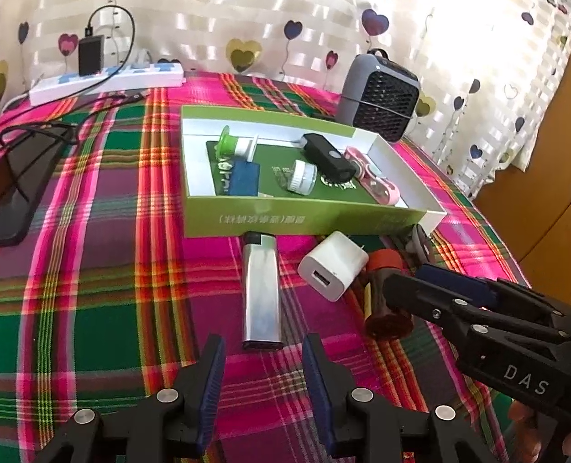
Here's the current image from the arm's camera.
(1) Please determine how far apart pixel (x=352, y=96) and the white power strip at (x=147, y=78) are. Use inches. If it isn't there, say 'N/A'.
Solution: roughly 11.7 in
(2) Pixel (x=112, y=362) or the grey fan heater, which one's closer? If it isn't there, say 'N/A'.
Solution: pixel (x=112, y=362)
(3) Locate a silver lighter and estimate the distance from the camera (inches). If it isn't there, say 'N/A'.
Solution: (x=259, y=291), 6.1 in
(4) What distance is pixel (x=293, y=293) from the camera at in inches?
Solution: roughly 6.8 in
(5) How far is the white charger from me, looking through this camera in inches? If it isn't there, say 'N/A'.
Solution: roughly 6.7 in
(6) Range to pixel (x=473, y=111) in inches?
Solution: roughly 28.2 in
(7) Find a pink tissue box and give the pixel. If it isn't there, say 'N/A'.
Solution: N/A
